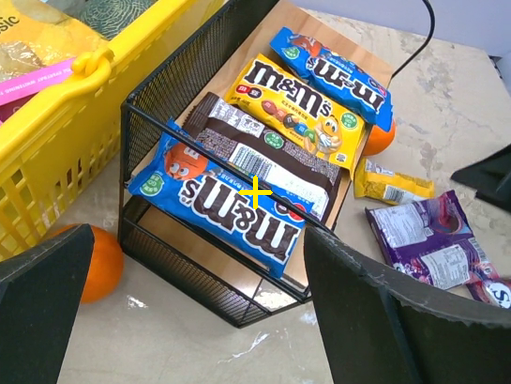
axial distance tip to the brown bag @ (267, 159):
11.5 centimetres
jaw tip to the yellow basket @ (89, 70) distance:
11.4 centimetres
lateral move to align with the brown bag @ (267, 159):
right by 4.8 centimetres
